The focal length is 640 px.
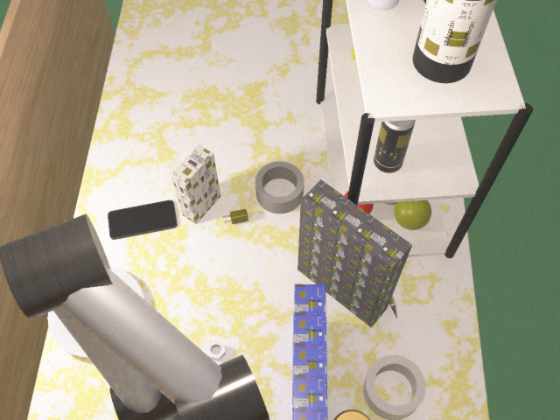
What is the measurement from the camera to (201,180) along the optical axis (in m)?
1.27

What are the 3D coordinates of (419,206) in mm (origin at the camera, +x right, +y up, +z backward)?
(283, 8, -1291)

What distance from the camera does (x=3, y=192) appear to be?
1.35 meters

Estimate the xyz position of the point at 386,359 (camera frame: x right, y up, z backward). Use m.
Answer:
(0.196, -0.274, -1.170)

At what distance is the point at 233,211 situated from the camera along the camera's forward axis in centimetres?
135.2

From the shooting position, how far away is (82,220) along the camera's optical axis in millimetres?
673

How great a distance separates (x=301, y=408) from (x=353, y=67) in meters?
0.66

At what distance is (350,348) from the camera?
4.031 ft

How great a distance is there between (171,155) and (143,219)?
6.96 inches

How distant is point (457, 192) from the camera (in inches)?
43.80

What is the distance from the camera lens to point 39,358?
62.15 inches

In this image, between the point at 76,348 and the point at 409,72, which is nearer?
the point at 409,72

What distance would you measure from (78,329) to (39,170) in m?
0.90

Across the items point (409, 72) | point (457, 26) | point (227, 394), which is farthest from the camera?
point (409, 72)

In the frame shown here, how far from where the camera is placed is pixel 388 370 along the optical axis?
120.7 centimetres

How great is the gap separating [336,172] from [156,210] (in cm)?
40.4

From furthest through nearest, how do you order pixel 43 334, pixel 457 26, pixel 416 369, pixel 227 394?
1. pixel 43 334
2. pixel 416 369
3. pixel 457 26
4. pixel 227 394

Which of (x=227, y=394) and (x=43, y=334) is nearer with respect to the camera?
(x=227, y=394)

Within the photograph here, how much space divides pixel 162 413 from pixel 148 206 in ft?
1.68

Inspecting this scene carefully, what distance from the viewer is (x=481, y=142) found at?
99.96 inches

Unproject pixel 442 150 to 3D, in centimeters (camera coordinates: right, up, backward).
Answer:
(29.5, 10.9, -115.7)

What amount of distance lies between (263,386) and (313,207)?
1.228 ft
